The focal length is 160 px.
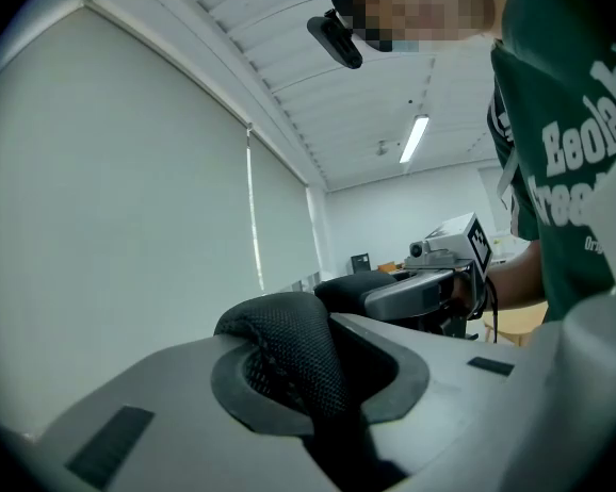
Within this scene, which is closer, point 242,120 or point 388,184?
point 242,120

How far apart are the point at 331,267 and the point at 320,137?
7.593ft

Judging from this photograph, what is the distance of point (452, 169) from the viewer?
3143 millimetres

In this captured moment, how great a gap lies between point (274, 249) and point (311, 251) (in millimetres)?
1216

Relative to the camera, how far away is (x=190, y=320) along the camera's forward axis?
2.217 feet

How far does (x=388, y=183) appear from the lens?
3.734m

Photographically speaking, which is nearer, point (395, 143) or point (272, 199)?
point (272, 199)

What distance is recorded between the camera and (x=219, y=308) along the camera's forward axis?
0.865m

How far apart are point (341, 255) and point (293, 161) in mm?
2588

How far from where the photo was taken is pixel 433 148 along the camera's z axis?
2741mm

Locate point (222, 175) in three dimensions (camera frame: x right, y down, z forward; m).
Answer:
(-0.644, -0.522, 1.058)

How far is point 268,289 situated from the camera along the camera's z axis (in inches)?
54.28

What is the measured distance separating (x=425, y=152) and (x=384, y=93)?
7.754ft

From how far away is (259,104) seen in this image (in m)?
1.299

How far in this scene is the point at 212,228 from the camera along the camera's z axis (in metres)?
0.932

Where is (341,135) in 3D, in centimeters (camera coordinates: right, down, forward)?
(54.6, -181.6, 227.8)

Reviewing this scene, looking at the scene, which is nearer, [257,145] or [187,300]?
[187,300]

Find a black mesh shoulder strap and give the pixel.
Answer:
[285, 334]
